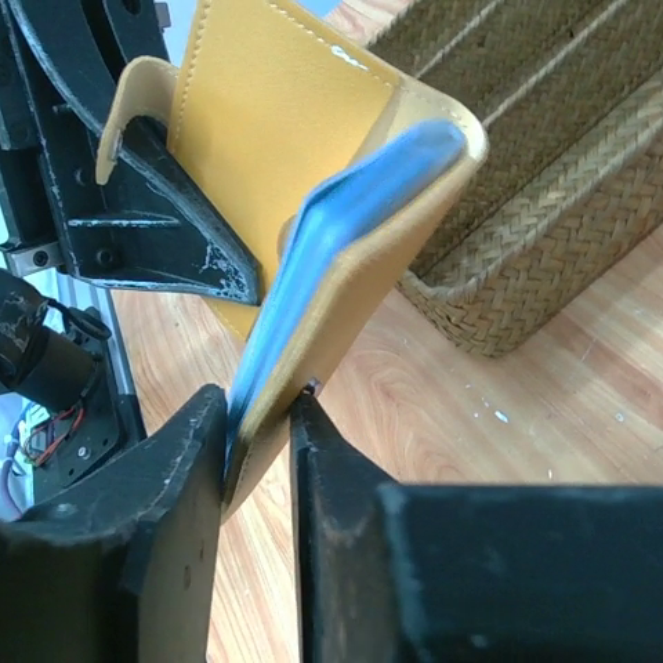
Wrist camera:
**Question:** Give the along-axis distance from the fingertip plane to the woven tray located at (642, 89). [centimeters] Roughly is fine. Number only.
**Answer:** 26

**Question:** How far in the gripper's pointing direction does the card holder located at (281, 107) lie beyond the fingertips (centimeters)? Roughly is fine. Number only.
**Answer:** 6

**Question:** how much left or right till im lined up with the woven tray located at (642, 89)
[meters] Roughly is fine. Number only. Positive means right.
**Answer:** +0.22

